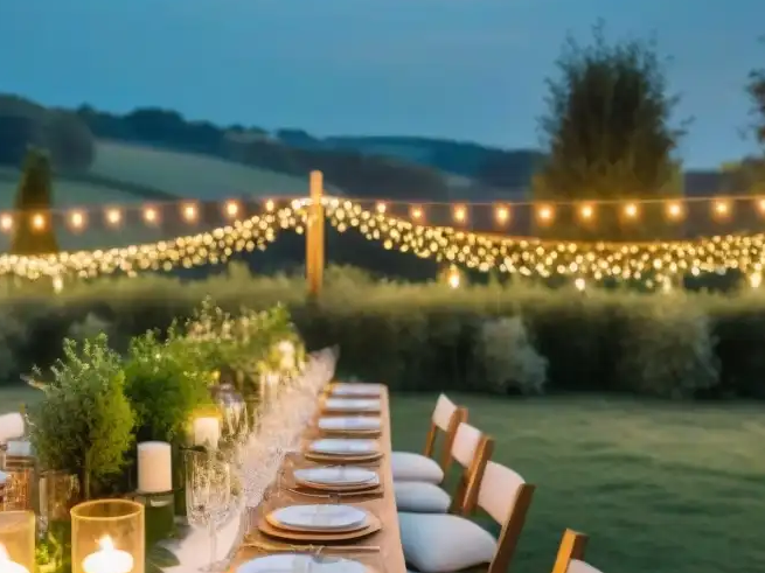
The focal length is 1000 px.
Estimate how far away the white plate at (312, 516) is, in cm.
251.2
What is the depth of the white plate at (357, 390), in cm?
548.8
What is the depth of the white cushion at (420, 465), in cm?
464.5
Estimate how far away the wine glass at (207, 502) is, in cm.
213.7
